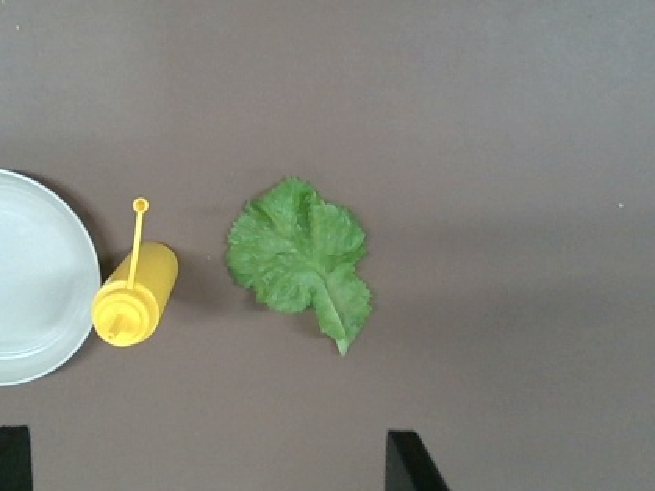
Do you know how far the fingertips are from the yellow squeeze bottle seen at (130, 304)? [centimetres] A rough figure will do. approx. 25 centimetres
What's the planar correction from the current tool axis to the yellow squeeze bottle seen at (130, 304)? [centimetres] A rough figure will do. 7 centimetres left, then 2 centimetres down
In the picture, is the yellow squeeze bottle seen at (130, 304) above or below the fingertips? above
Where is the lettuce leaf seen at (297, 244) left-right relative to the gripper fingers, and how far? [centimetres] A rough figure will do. 5 centimetres right
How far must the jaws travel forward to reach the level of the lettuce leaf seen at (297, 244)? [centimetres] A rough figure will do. approx. 39 centimetres
